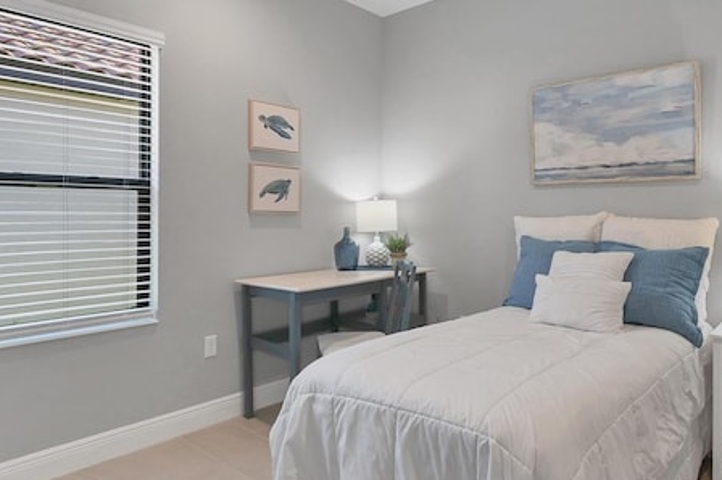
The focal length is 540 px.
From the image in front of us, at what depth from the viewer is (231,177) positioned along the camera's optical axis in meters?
3.22

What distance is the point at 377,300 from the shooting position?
147 inches

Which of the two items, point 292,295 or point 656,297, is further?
point 292,295

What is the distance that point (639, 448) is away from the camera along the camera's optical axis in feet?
5.63

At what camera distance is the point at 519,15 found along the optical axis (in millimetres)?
3374

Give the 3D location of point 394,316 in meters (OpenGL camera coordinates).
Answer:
(0.19, -0.42, -3.00)

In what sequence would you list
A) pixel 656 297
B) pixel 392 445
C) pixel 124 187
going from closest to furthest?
pixel 392 445 → pixel 656 297 → pixel 124 187

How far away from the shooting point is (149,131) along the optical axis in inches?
114

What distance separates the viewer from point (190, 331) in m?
3.09

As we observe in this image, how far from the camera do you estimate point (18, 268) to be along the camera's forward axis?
8.11 feet

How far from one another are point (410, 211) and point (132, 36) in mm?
2159

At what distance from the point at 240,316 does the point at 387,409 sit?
1905 mm

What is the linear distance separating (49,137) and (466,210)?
97.3 inches

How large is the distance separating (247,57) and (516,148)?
1.78m

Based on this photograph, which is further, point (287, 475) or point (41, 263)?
point (41, 263)

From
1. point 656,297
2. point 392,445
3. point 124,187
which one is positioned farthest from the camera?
point 124,187

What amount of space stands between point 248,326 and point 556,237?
6.14 ft

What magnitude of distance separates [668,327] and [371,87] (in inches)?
105

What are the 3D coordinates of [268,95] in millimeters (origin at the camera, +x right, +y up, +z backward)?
(-580, 913, -3398)

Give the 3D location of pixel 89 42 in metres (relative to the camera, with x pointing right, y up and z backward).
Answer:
(-1.32, 0.97, -2.65)

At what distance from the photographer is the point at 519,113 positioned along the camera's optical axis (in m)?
3.41

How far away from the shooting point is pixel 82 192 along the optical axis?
2665mm
